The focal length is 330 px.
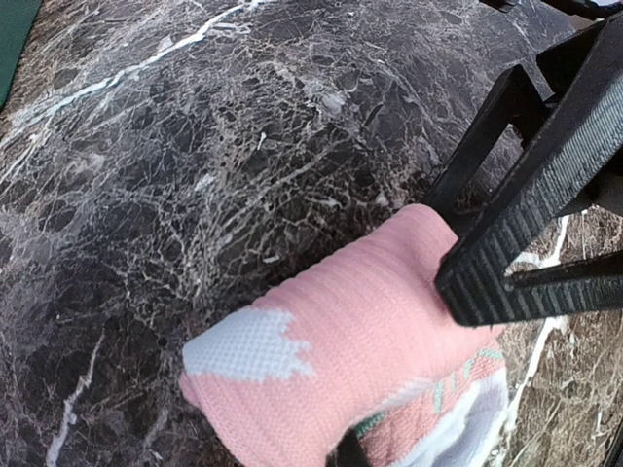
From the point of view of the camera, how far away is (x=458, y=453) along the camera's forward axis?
75 millimetres

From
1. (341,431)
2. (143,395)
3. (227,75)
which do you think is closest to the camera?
(341,431)

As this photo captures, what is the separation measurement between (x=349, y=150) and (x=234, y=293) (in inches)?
2.96

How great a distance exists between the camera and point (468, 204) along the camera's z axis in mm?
137

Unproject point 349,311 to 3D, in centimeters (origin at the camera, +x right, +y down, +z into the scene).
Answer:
(1.0, 1.7, 7.3)

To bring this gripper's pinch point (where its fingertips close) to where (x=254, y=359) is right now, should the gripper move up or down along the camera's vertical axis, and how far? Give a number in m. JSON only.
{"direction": "up", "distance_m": 0.029}

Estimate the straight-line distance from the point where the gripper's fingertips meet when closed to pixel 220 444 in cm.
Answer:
3.6

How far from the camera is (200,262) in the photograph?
0.116 m

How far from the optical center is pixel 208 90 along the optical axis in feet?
0.459

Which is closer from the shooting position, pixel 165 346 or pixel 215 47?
pixel 165 346

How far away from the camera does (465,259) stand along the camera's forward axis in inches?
2.57

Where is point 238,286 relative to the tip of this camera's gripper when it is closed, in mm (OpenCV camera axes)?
(-25, -36, 23)

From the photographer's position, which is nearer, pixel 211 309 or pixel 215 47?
pixel 211 309

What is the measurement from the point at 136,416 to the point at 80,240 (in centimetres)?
7.1

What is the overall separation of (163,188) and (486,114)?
0.128 metres

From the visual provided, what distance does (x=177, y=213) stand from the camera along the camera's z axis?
0.121m

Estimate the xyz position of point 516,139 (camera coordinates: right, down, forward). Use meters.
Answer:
(0.119, -0.053, 0.155)

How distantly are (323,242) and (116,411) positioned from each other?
0.100m

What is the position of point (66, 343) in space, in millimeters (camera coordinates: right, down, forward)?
(-90, 41, 100)

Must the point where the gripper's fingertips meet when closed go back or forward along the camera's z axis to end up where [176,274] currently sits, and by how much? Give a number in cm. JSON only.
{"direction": "forward", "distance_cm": 2.2}

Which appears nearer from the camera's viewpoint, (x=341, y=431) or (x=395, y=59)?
(x=341, y=431)

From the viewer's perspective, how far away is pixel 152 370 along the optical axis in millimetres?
102

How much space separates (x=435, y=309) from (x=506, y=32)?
0.245 meters

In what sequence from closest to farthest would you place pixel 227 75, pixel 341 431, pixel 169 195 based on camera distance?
pixel 341 431 → pixel 169 195 → pixel 227 75

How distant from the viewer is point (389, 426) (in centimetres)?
8.6

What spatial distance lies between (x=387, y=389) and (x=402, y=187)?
9.0 cm

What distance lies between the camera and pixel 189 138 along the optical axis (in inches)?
5.16
